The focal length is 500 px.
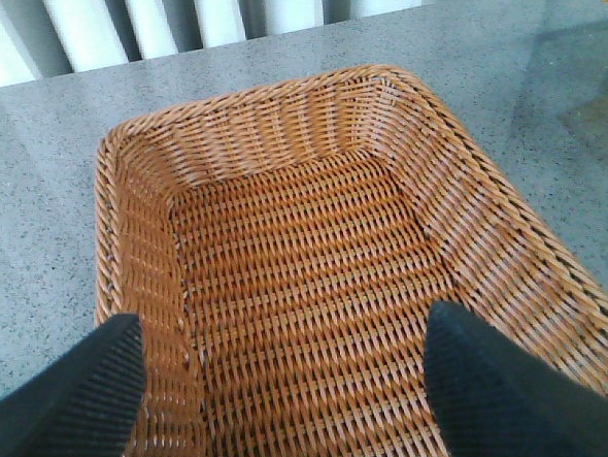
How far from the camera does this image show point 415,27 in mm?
579

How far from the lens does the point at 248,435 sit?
27.8cm

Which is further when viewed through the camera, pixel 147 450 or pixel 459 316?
pixel 147 450

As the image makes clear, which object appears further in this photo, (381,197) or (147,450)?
(381,197)

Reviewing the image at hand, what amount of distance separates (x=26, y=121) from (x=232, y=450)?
39.8cm

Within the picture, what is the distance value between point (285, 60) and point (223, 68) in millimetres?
69

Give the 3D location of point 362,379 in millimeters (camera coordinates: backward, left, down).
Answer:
(-294, -33, 86)

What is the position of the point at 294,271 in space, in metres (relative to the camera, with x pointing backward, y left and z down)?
(-0.347, 0.007, 0.030)

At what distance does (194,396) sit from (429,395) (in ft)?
0.662

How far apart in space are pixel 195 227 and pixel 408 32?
14.17 inches

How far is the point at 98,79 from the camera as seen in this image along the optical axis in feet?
1.773

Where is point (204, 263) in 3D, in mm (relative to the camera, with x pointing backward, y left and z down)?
(-351, 69, 24)

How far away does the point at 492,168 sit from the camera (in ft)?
1.035

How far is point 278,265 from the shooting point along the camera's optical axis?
1.150ft

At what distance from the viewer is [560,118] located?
45.0 centimetres

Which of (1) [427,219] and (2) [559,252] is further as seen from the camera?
(1) [427,219]

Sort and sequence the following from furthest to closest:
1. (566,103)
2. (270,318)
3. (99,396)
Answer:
1. (566,103)
2. (270,318)
3. (99,396)

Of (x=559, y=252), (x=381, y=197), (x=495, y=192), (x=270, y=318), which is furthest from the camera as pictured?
(x=381, y=197)

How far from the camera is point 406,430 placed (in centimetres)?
27.8

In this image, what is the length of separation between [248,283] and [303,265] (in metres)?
0.039

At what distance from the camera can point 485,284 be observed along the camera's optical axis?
31.0 centimetres

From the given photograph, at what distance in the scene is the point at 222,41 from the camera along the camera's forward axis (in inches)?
22.67

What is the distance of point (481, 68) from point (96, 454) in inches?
20.33
